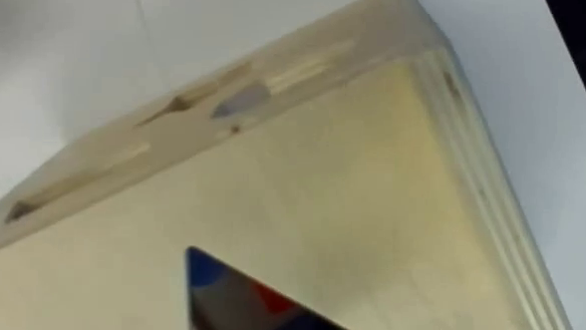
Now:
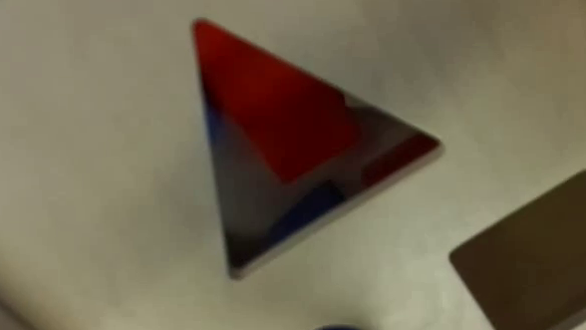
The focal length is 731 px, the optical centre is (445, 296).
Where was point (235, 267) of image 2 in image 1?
out of view
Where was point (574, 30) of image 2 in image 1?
[473, 273]
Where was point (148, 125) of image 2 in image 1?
[144, 311]
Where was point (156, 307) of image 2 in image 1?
out of view
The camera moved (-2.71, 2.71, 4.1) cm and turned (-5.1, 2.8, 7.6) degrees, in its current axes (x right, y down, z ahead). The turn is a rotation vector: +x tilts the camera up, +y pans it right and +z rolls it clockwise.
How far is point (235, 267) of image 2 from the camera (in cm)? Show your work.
In image 1: out of view, so can't triangulate
Estimated depth ≈ 13.9 cm
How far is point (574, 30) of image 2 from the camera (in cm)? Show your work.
In image 1: (473, 273)
Lens distortion: small
Without the rotation = (473, 273) rotated by (5.1, -2.8, -7.6) degrees = (430, 207)
Shift in y = 207 - 30 = 177 px
Pixels from centre = 207 - 296 = -89 px
Depth = (focal length · move down - pixels from centre · move ahead) / shift = (731 · 2.71 - (-89) · 4.1) / 177 = (1981.01 - (-364.9)) / 177 = 2345.91 / 177 = 13.3 cm
